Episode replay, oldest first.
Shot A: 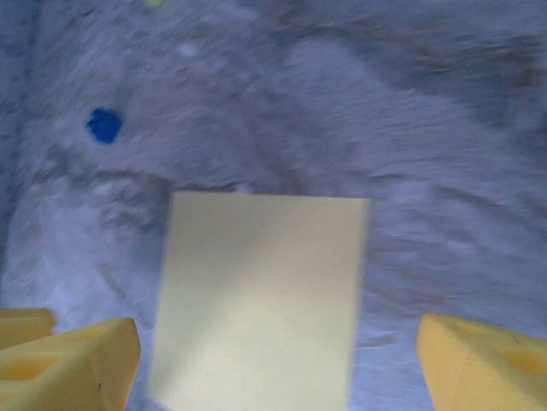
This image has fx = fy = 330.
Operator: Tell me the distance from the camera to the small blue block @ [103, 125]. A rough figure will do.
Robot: approx. 39 cm
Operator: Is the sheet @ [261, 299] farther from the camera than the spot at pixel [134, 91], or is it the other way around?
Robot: the spot at pixel [134, 91]
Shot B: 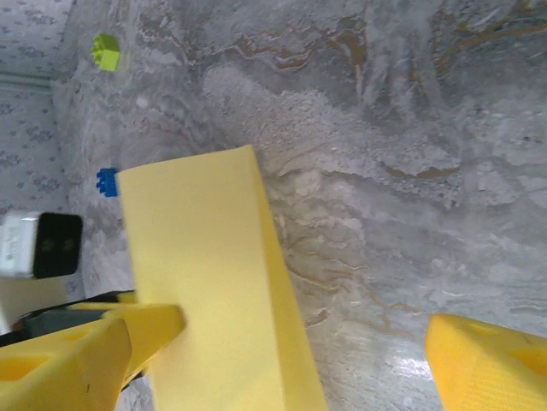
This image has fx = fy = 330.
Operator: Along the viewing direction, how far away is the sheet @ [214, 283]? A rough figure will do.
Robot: approx. 18 cm
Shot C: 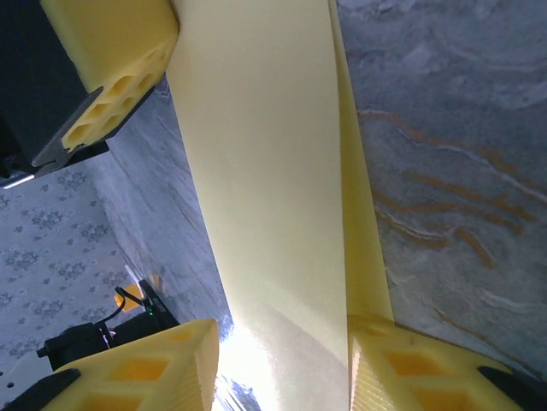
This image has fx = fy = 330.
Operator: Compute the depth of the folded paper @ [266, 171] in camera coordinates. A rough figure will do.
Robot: approx. 11 cm
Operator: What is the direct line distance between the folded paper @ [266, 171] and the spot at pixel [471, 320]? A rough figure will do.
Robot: approx. 7 cm
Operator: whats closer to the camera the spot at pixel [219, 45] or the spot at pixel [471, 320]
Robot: the spot at pixel [471, 320]
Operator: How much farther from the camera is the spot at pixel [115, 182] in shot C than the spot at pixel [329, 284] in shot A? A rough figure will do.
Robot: 17 cm
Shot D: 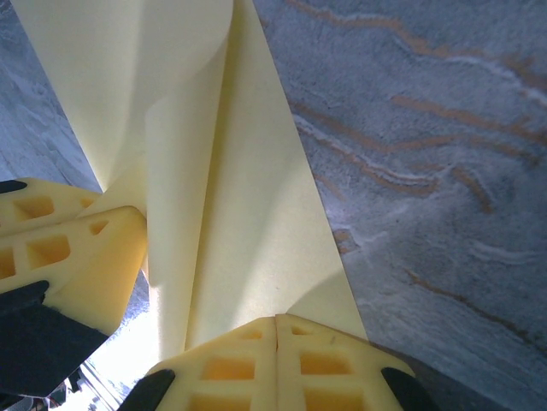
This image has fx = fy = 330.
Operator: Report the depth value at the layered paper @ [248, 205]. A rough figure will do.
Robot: approx. 8 cm
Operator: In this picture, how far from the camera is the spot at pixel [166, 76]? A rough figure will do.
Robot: approx. 9 cm
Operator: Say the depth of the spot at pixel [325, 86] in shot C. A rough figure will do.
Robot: approx. 7 cm
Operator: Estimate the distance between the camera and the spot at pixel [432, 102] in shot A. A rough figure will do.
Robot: approx. 20 cm
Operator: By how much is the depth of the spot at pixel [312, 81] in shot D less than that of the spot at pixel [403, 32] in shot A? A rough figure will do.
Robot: 15 cm
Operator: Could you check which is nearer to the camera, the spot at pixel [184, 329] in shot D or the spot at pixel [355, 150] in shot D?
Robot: the spot at pixel [355, 150] in shot D
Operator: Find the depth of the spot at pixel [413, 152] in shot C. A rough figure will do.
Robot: approx. 6 cm
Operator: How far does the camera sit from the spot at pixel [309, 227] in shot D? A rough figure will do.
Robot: approx. 7 cm
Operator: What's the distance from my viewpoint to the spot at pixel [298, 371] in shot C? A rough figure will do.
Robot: approx. 14 cm
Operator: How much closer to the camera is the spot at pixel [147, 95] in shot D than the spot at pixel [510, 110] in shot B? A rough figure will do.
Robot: 4 cm
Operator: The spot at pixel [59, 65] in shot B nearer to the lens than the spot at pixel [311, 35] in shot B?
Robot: no
